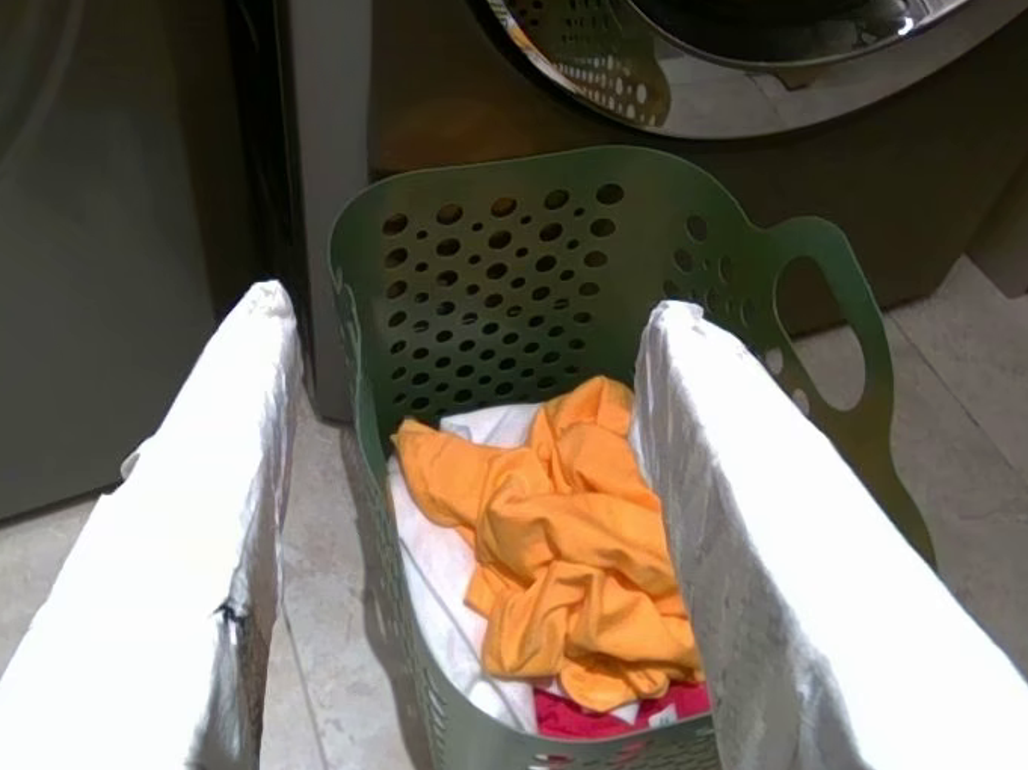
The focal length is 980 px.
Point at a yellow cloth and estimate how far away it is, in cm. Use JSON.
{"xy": [551, 505], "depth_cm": 63.4}
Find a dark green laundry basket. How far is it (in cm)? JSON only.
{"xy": [510, 260], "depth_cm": 72.3}
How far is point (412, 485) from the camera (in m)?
0.703
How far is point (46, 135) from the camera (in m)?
0.561
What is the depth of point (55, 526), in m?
0.828
